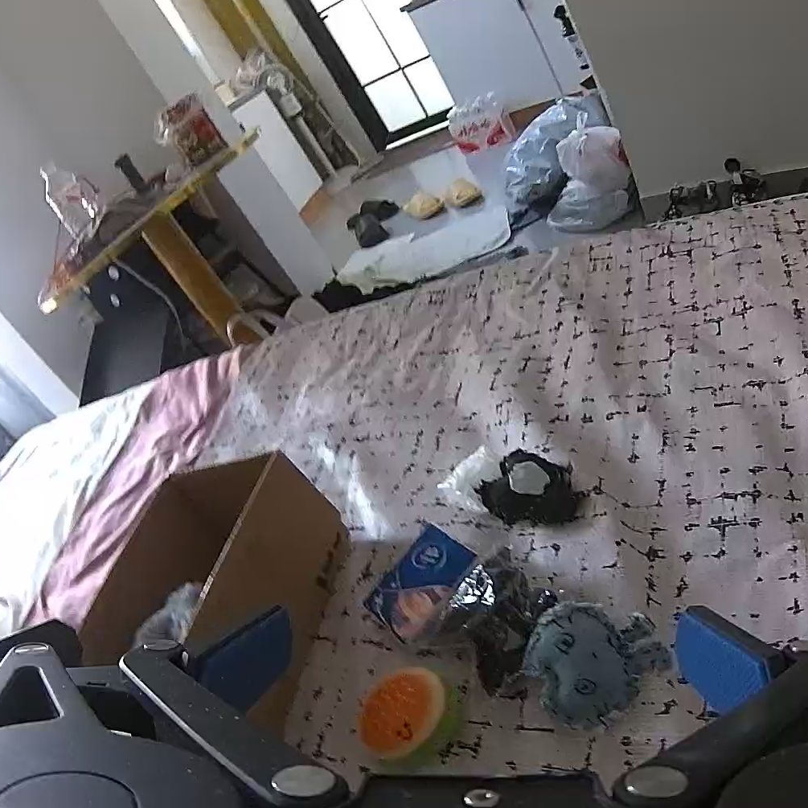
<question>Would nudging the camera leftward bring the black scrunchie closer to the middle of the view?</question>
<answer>no</answer>
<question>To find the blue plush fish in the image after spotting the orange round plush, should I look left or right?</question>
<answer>right</answer>
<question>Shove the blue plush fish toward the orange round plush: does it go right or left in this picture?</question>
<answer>left</answer>
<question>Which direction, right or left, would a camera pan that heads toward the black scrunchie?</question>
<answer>right</answer>
